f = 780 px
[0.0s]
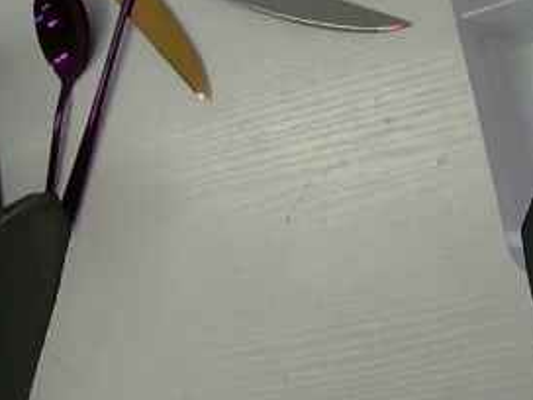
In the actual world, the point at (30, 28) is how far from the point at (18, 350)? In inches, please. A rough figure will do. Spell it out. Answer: fourteen inches
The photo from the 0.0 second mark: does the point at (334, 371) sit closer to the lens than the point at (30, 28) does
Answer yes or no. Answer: yes
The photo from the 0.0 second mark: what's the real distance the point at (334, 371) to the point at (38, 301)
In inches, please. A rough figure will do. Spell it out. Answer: eight inches
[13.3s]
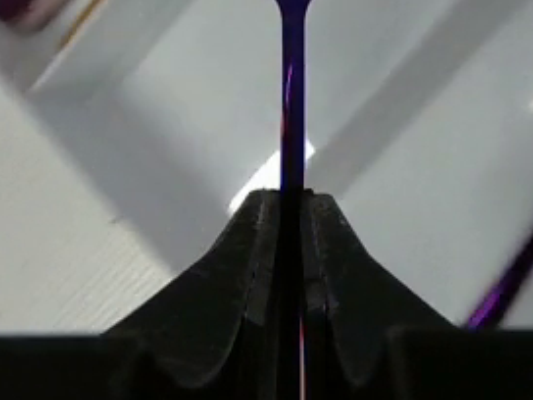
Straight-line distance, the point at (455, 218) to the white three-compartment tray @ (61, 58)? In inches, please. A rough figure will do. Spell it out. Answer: five inches
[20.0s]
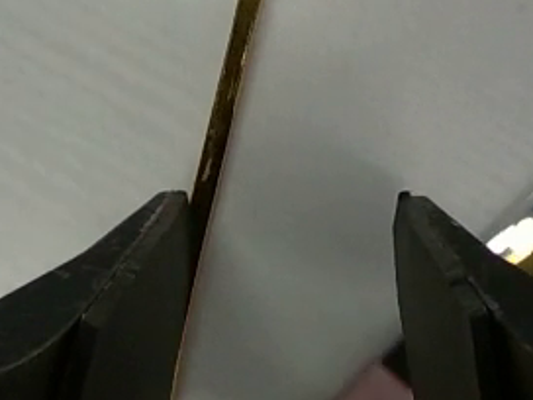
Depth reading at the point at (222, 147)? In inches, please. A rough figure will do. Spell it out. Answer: six inches
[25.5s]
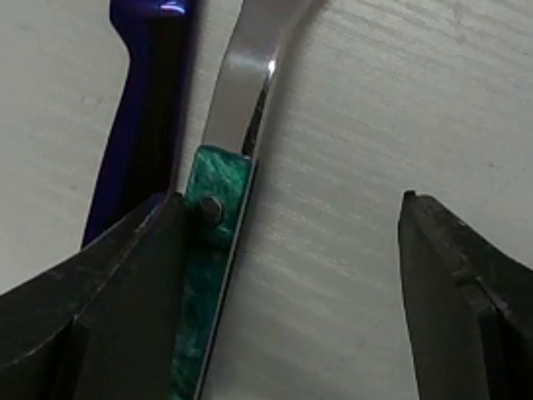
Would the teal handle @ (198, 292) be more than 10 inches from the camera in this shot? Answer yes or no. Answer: no
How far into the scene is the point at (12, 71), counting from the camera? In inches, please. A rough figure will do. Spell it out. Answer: seven inches
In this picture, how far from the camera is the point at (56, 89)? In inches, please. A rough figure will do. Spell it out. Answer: seven inches
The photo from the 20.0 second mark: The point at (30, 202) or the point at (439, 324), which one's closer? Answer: the point at (439, 324)
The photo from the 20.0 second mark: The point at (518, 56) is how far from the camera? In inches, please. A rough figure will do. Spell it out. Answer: six inches
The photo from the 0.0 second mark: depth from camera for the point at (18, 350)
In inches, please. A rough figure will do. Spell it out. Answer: five inches
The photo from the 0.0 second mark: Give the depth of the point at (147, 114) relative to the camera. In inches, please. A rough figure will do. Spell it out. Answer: sixteen inches
